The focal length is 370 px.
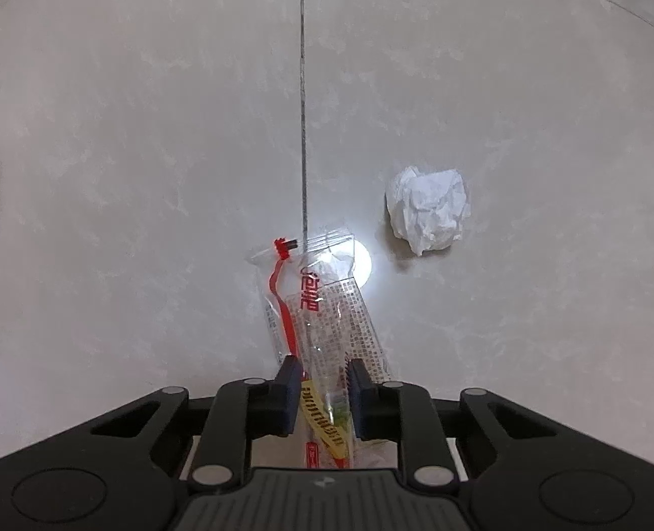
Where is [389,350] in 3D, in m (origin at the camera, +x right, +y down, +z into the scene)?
(0.034, 0.047, 0.206)

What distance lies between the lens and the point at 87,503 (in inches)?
1.67

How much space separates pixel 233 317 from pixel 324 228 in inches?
2.77

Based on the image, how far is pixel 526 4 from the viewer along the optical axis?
0.280 meters

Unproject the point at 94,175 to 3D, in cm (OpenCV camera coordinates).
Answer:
(-15.2, -6.1, 21.4)

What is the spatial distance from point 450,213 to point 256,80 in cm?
15.5

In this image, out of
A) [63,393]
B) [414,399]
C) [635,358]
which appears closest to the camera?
[414,399]

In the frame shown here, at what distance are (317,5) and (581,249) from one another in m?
0.270

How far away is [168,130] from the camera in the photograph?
0.223 metres

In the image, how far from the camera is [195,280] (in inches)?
8.11

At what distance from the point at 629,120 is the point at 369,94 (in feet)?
0.849

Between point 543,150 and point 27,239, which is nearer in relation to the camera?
point 27,239

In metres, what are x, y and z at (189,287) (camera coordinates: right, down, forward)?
(-0.077, 0.012, 0.205)

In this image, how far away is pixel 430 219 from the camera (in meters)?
0.182

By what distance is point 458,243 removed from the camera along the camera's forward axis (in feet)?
0.722

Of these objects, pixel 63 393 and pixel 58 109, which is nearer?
pixel 63 393

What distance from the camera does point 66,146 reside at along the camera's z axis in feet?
0.711

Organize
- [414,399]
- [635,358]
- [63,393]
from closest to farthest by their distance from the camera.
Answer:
1. [414,399]
2. [63,393]
3. [635,358]

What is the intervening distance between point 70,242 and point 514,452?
25.0 centimetres

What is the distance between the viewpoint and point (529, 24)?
10.68 inches

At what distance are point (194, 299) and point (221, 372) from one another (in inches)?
1.69

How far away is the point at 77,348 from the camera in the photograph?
0.192 meters

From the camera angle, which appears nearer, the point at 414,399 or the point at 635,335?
the point at 414,399
